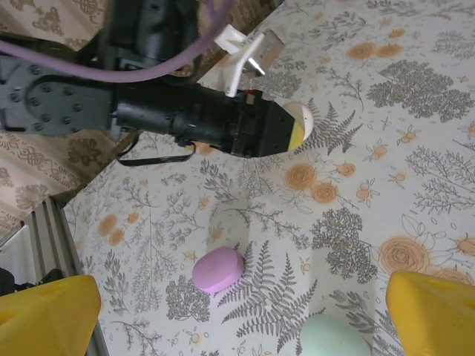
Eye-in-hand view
A gripper closing on the lilac-pink case at pixel (218, 269) needs an opening of about 42 millimeters.
Tip to tip, the lilac-pink case at pixel (218, 269) measures about 63 millimeters.
Depth-wise, of the mint case at pixel (333, 335) and the lilac-pink case at pixel (218, 269), the nearer is the mint case.
